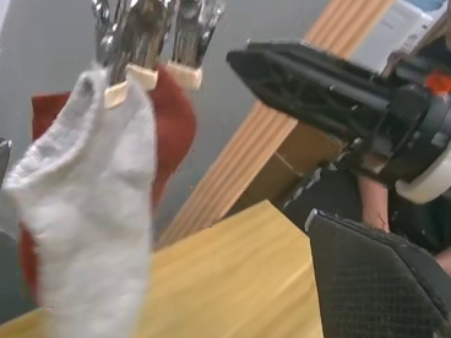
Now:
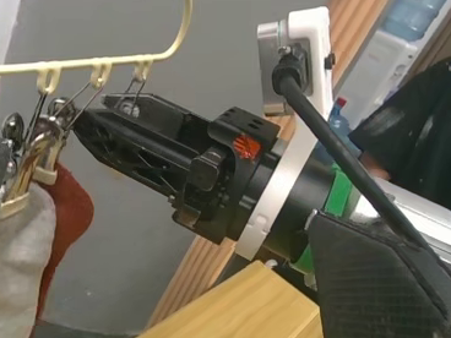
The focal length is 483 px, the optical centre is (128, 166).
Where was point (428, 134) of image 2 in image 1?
hidden
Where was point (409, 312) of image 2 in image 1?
on the gripper
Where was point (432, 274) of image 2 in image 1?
on the gripper
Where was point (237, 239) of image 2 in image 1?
moved
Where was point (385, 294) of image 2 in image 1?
on the gripper
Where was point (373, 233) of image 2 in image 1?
on the gripper
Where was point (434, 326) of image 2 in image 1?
on the gripper
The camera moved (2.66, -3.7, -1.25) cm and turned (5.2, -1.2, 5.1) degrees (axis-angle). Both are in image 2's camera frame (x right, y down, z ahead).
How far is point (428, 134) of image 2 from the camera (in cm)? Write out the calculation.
In image 1: hidden, so can't triangulate
Depth ≈ 91.3 cm
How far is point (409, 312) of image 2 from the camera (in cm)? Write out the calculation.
In image 1: it moves with the camera, so can't triangulate
Depth ≈ 7.2 cm
